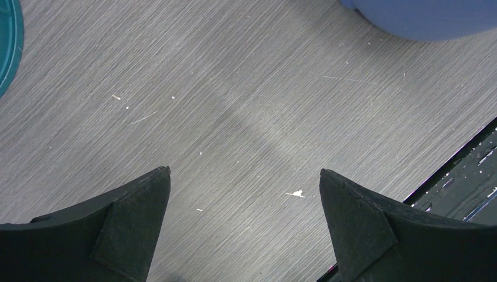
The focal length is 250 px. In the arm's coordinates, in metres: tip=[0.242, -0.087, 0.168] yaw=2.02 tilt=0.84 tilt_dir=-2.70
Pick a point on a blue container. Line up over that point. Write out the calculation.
Blue container: at (416, 20)
Going straight down, the gripper lands at: (246, 153)
Gap right in the image ≈ 0.156 m
Gap up in the image ≈ 0.125 m
Image right, in the arm's axes = (cos(yaw), sin(yaw)) = (cos(2.02), sin(2.02)) = (-0.434, 0.901)
Image up, in the arm's axes = (-sin(yaw), cos(yaw)) = (-0.901, -0.434)
Move = gap right × image right + gap up × image up = 0.156 × (-0.434, 0.901) + 0.125 × (-0.901, -0.434) = (-0.180, 0.086) m
New position = tip + move = (0.242, -0.087) + (-0.180, 0.086) = (0.062, -0.001) m
Length of the move = √((-0.180)² + 0.086²) = 0.199 m
Lined up already (within 0.02 m)? 0.199 ≥ 0.02, so no
